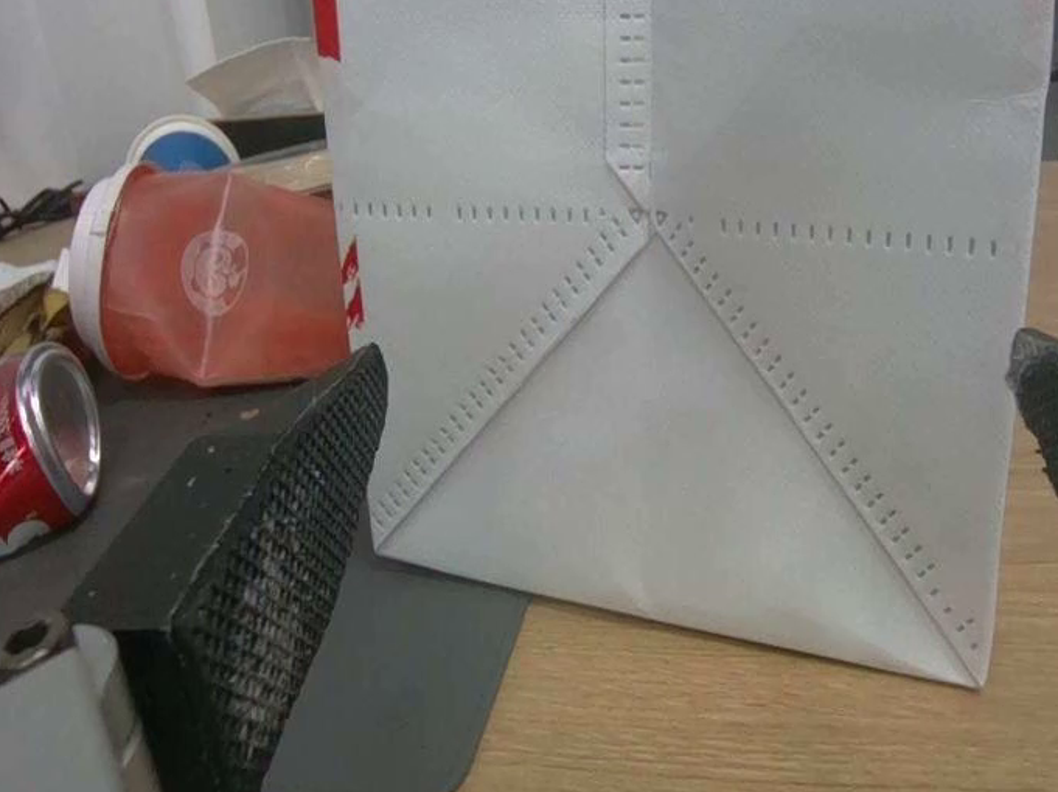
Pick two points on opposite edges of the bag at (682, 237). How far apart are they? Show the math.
Real size ≈ 18.9 cm
Edge pixels: (341, 237), (1032, 237)
Size in pixels = 1032 − 341 = 691 px
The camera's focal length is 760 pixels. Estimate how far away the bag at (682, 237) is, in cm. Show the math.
Depth = focal length × real size ÷ size in pixels = 760 × 18.9 ÷ 691 = 20.8 cm
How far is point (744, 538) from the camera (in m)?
0.218
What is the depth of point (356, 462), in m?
0.109
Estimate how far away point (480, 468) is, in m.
0.240
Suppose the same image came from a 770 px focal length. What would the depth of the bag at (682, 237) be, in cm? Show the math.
Depth = focal length × real size ÷ size in pixels = 770 × 18.9 ÷ 691 = 21.1 cm
